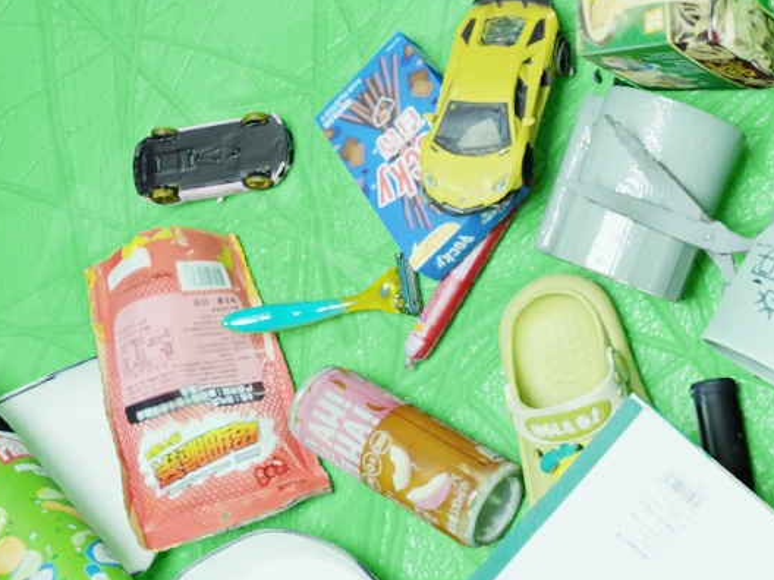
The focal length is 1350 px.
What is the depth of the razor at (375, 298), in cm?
87.3
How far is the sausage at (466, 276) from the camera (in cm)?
84.7
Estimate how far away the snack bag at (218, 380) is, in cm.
88.9
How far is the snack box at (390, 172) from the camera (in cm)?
86.5
